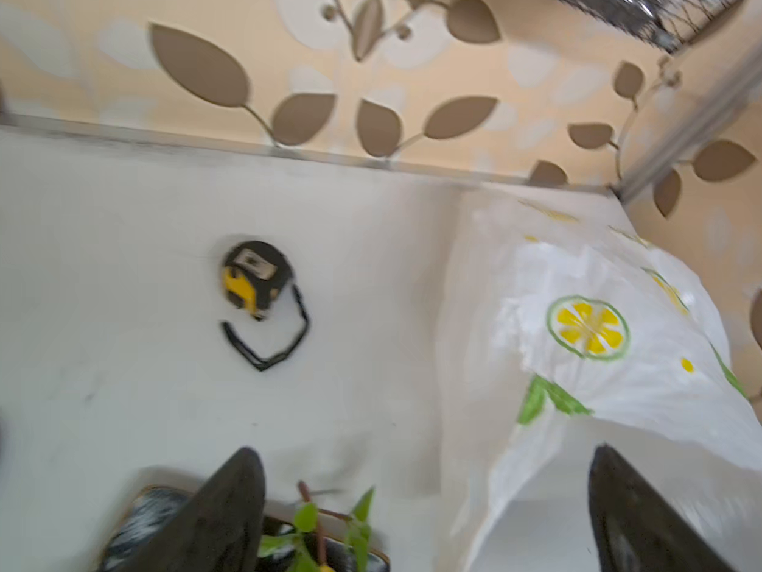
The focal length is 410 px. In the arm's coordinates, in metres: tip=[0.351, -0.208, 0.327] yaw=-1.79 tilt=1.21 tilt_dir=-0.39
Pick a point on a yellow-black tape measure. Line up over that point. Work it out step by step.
Yellow-black tape measure: pixel (254, 276)
Going straight down, the gripper lands at: (268, 571)
Gap right in the image ~ -0.064 m
Gap up in the image ~ 0.215 m
Image right, in the arm's axes = (cos(yaw), sin(yaw)) = (cos(-1.79), sin(-1.79)) = (-0.217, -0.976)
Image up, in the arm's axes = (-sin(yaw), cos(yaw)) = (0.976, -0.217)
Move = gap right * image right + gap up * image up = -0.064 * (-0.217, -0.976) + 0.215 * (0.976, -0.217) = (0.224, 0.016) m
Target = tip + move = (0.351, -0.208) + (0.224, 0.016) = (0.575, -0.192) m
Distance to move = sqrt(0.224**2 + 0.016**2) = 0.225 m
Lined up before moving (within 0.02 m)? 0.225 >= 0.02, so no
